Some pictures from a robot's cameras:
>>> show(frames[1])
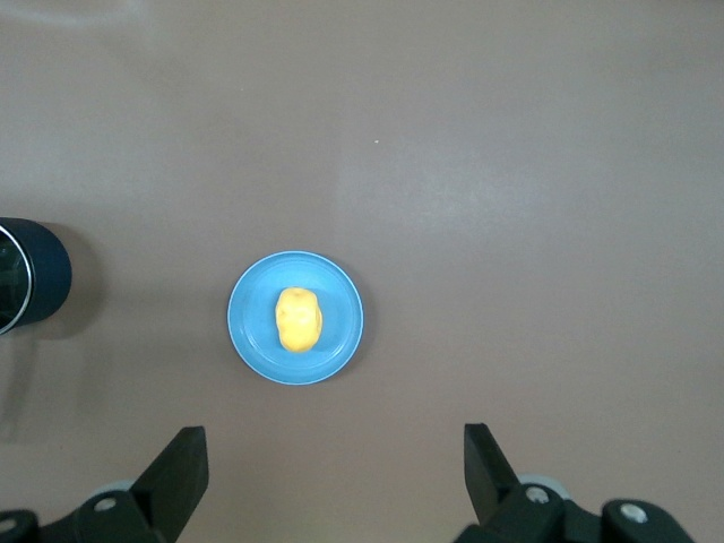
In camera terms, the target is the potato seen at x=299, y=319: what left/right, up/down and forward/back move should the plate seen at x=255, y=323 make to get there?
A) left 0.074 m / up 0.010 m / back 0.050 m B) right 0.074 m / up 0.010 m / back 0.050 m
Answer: B
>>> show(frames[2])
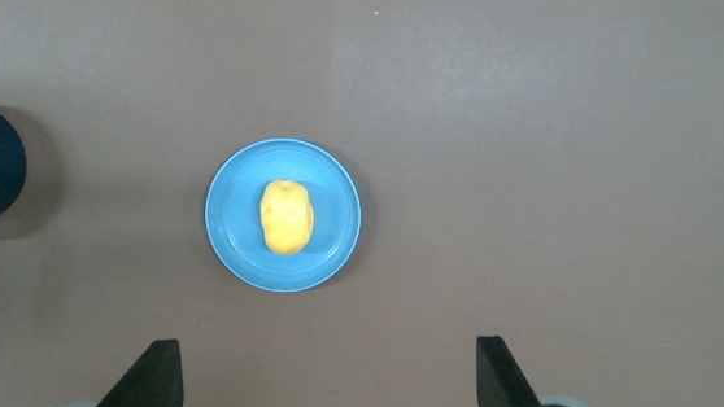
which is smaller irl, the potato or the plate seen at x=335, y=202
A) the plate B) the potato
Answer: B
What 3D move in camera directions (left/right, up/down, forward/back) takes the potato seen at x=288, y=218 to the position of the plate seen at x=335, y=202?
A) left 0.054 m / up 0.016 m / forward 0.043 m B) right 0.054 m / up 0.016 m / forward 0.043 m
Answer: B
